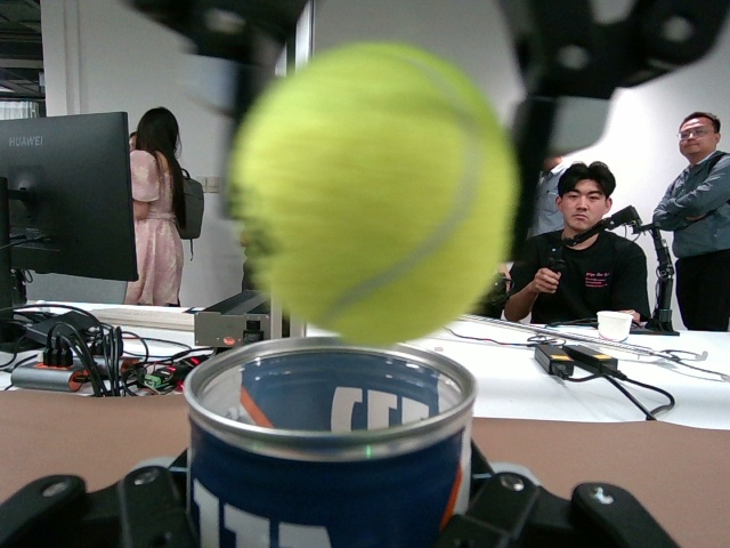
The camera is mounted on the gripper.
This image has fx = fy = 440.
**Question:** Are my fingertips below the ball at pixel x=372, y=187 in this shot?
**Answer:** yes

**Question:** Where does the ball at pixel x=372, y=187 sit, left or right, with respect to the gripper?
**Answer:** right

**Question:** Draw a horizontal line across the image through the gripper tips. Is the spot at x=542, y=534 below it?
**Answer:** yes

